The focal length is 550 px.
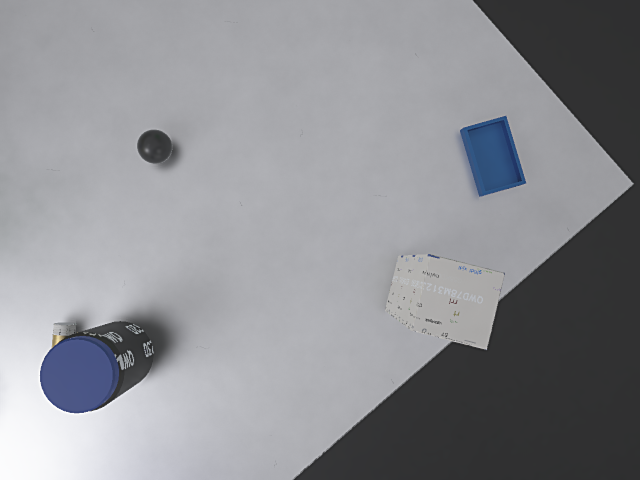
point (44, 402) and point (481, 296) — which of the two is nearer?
point (481, 296)

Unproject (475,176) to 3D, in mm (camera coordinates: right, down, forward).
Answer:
(199, -81, 709)

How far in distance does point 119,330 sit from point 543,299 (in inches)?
46.00

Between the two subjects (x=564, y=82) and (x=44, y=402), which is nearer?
(x=44, y=402)

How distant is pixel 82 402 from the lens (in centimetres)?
57.6

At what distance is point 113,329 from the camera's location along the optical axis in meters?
0.640

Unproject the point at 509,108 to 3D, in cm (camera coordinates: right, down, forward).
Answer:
(24.7, -17.1, 72.1)

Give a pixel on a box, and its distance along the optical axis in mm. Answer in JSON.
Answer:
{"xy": [445, 298], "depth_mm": 508}

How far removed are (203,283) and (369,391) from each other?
0.832 feet

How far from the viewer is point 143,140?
677 millimetres

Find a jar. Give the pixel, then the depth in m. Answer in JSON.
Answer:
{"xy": [95, 366], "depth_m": 0.577}

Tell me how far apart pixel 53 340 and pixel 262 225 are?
0.966 feet

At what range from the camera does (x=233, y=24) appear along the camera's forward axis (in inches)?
28.49

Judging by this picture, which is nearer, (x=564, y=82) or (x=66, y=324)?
(x=66, y=324)

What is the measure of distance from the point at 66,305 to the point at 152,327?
0.374 feet

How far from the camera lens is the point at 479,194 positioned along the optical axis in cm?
71.3

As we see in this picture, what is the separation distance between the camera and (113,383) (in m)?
0.578

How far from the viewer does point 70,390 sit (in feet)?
1.890

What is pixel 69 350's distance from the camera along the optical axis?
57.8cm
